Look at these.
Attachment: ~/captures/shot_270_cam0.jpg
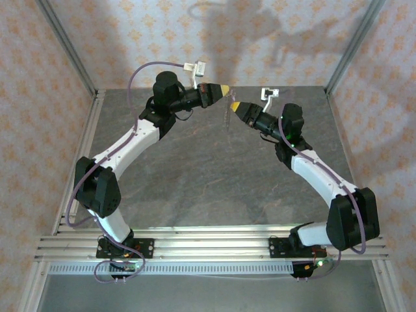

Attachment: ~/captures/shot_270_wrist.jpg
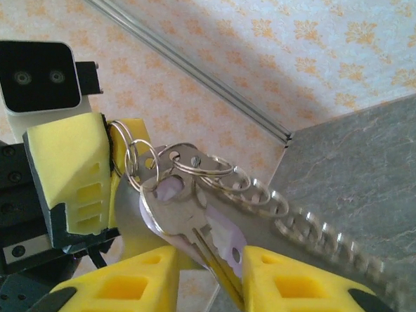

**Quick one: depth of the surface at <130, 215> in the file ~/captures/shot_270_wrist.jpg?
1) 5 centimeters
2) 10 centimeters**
2) 10 centimeters

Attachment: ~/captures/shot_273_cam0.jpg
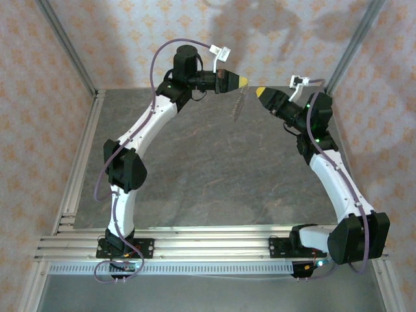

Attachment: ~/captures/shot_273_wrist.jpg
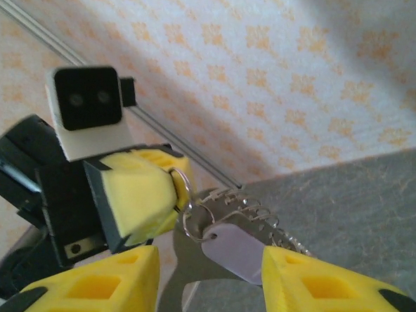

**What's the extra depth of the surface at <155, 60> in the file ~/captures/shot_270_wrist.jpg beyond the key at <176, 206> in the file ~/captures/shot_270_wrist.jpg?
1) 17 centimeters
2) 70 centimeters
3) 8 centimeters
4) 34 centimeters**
2) 70 centimeters

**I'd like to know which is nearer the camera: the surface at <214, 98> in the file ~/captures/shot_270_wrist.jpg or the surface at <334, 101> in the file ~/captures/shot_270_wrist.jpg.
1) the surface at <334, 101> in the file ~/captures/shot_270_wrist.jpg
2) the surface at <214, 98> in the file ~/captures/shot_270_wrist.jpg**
1) the surface at <334, 101> in the file ~/captures/shot_270_wrist.jpg

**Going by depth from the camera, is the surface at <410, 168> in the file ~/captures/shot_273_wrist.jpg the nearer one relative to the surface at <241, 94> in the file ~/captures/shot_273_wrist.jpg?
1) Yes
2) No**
1) Yes

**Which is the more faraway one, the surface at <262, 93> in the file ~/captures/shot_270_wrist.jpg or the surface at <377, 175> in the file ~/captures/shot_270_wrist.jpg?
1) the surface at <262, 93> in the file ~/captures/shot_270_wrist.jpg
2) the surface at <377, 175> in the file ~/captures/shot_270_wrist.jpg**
1) the surface at <262, 93> in the file ~/captures/shot_270_wrist.jpg

